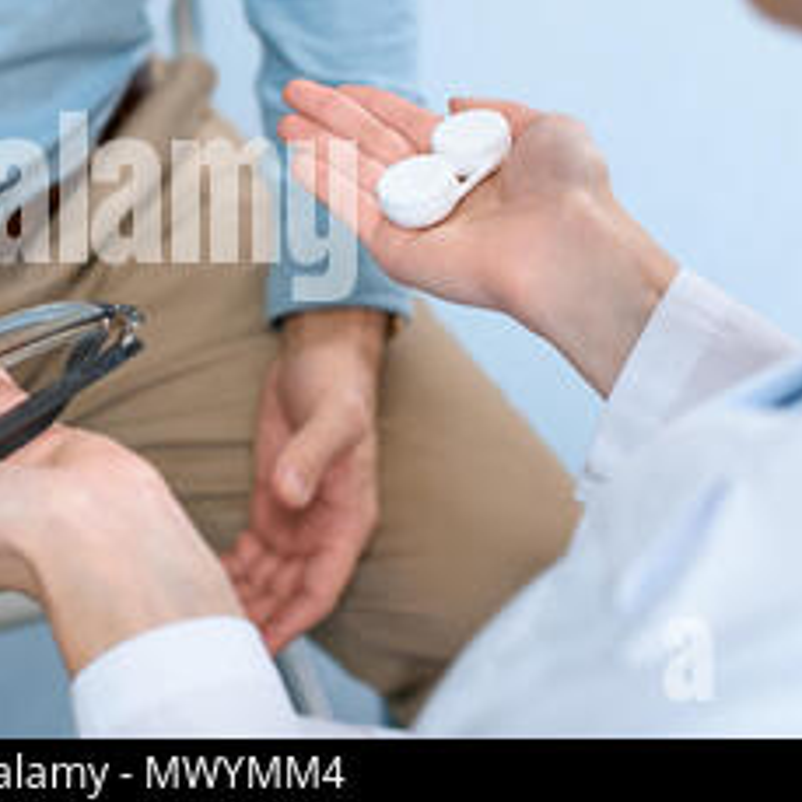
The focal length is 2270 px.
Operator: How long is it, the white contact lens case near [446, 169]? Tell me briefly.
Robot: It's 5.8 cm long.
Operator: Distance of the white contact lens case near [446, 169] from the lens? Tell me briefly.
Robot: 85.5 cm from the camera.
